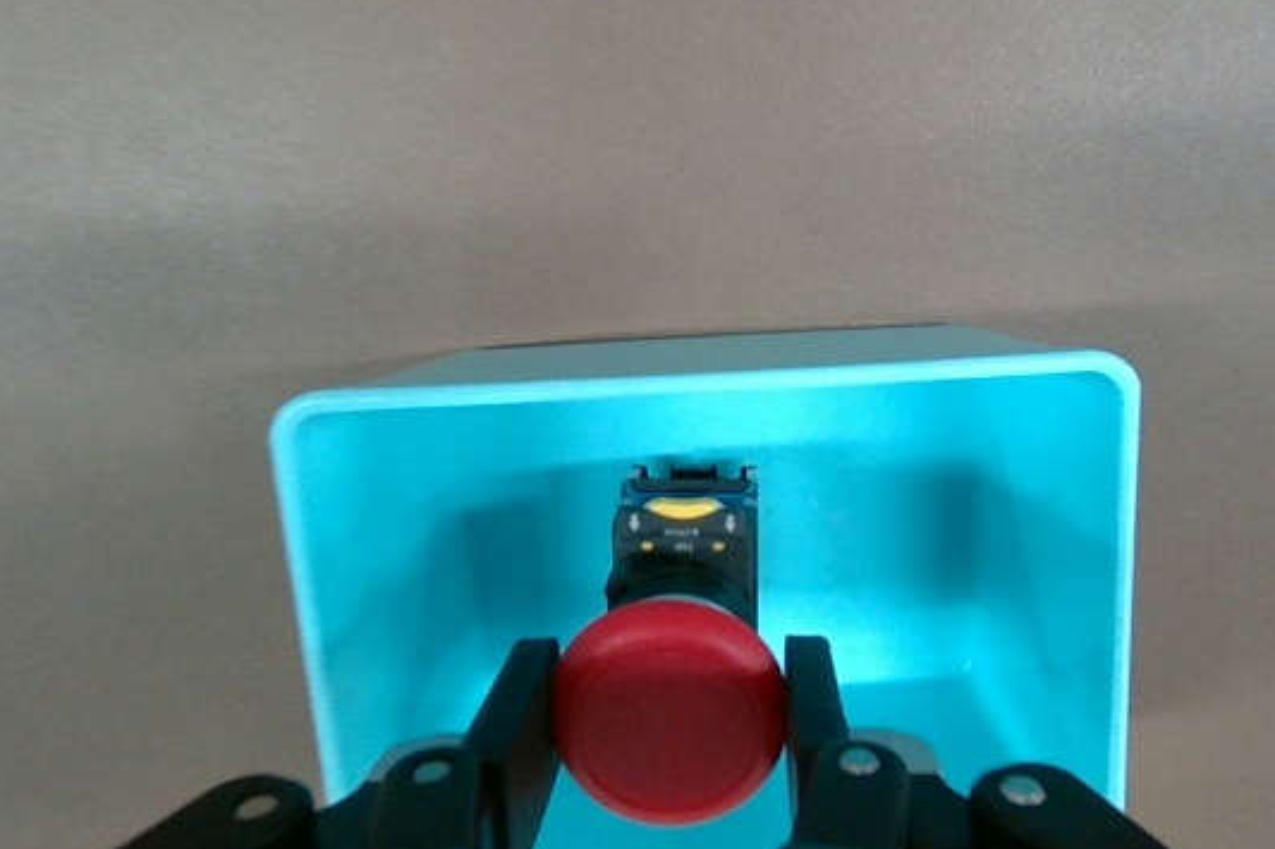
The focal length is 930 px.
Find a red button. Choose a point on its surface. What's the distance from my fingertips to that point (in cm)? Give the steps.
Where the fingertips would meet: at (671, 690), depth: about 16.4 cm
Red button: at (670, 689), depth: about 14.1 cm
Ahead = object depth - fingertip depth = 14.1 - 16.4 = -2.3 cm
Right of the fingertips: about 0.1 cm
Down from the fingertips: about -0.9 cm
Total distance = sqrt(ahead^2 + right^2 + down^2) = sqrt((-2.3)^2 + 0.1^2 + (-0.9)^2) = 2.5 cm
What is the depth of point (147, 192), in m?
0.207
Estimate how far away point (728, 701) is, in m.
0.141
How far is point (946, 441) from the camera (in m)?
0.221
